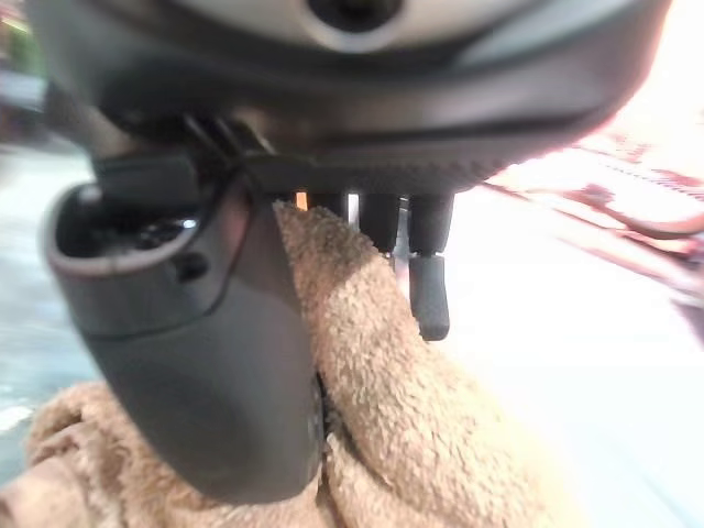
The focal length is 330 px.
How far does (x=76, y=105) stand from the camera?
49mm

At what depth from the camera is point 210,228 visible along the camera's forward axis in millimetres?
52

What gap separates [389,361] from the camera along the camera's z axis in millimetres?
78

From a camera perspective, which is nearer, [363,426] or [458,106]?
[458,106]

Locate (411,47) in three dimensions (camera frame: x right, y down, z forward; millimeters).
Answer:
(8, -28, 42)

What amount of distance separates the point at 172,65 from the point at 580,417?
27.7 cm

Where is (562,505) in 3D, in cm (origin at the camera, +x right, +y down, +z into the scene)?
(5.4, 5.9, 8.4)

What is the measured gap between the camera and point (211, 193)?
55 millimetres

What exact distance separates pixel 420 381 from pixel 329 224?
0.04 metres

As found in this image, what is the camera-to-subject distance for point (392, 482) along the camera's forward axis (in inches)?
3.15

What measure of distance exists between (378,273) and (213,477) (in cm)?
6.1

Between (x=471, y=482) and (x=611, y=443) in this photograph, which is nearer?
(x=471, y=482)

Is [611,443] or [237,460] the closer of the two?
[237,460]

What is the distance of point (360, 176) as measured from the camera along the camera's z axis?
0.217ft

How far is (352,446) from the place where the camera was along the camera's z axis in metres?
0.08

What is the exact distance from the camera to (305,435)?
0.08 m

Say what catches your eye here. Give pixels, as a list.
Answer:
- tan terry cloth (374,429)
